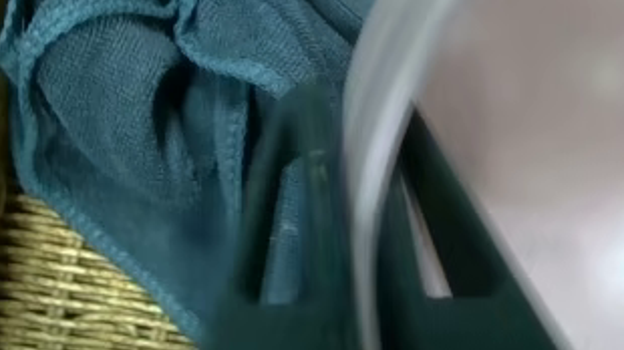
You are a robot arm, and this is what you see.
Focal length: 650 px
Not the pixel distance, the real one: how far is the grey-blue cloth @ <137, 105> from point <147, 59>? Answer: Roughly 12 mm
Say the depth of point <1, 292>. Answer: Roughly 202 mm
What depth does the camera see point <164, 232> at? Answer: Roughly 193 mm
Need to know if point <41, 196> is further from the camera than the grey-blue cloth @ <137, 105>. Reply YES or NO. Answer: YES
